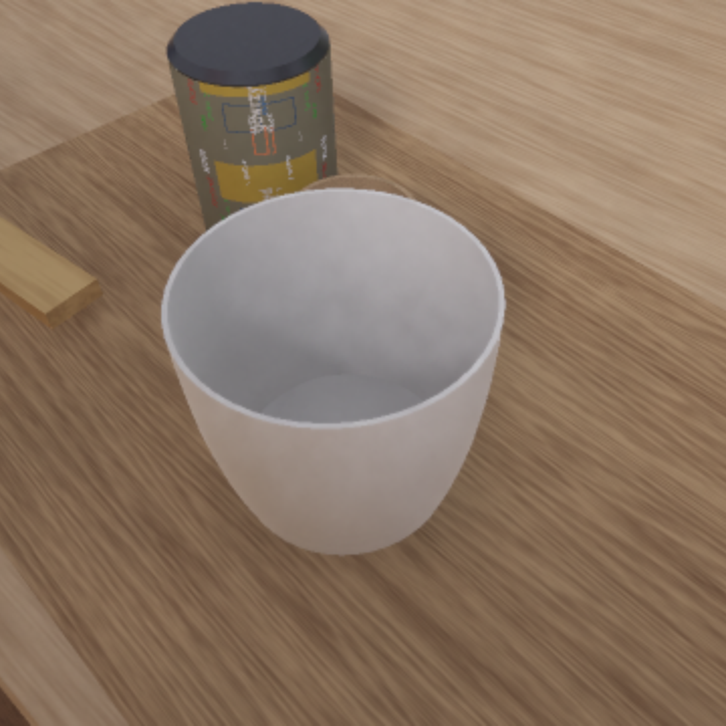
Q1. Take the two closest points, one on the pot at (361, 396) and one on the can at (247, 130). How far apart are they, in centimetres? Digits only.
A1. 7.0

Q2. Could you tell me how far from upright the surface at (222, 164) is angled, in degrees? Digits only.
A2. 0

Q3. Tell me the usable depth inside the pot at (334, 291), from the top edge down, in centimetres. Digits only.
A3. 9.4

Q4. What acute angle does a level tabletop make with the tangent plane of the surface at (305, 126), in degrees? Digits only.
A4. 90

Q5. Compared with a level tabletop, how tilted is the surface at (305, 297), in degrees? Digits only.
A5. 84

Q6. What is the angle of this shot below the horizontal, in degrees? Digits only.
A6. 49

